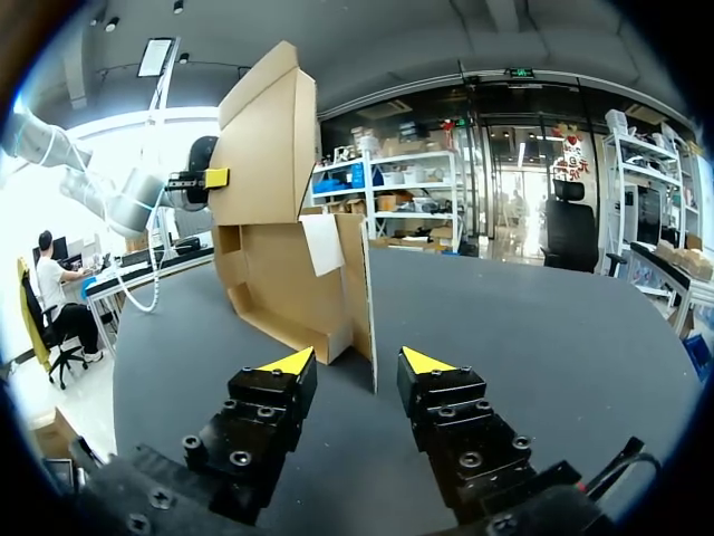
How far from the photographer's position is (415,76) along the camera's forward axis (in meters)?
2.297

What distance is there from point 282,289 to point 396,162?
2.857m

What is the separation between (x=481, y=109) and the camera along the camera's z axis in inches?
120.91

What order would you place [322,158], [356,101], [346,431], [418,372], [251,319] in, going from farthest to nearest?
[322,158] > [356,101] > [251,319] > [346,431] > [418,372]

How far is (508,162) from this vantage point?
3.442 m

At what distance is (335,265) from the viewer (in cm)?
19.1

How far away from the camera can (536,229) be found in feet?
11.166

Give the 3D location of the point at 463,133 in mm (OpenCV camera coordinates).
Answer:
(1291, -1675, 2369)

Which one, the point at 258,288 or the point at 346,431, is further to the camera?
the point at 258,288

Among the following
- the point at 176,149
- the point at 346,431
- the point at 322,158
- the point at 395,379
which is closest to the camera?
the point at 346,431

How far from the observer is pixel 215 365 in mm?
201

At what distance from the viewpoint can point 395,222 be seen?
10.620 ft

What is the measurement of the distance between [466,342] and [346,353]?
127 millimetres

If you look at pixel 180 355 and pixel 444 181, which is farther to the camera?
pixel 444 181

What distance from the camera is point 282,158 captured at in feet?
0.562

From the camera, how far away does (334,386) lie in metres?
0.180

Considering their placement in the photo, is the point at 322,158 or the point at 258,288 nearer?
the point at 258,288

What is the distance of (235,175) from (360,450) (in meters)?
0.288

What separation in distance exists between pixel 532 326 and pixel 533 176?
4.594 metres

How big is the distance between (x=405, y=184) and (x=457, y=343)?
8.968ft

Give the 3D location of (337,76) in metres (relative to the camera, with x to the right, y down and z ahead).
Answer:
(-0.320, -2.762, 2.546)

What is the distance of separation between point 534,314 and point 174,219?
3430 mm

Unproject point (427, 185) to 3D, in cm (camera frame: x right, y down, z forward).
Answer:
(79.1, -95.6, 253.6)
